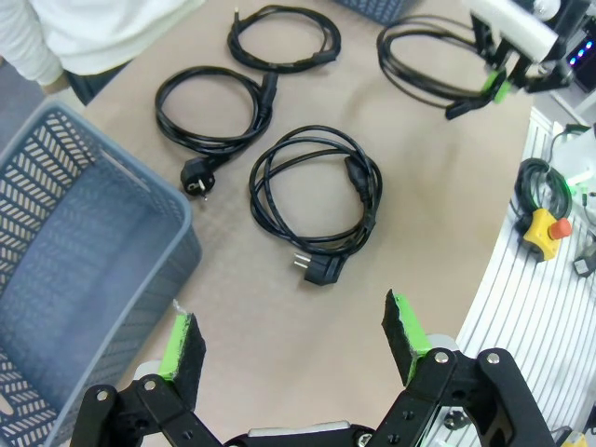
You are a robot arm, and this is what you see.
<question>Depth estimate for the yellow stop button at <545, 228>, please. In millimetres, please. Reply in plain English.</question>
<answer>The camera is separated from the yellow stop button at <545, 228> by 538 mm.</answer>
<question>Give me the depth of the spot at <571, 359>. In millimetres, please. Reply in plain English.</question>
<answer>In this image, the depth of the spot at <571, 359> is roughly 533 mm.</answer>
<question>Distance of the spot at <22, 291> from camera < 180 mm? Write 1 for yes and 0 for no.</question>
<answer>0</answer>
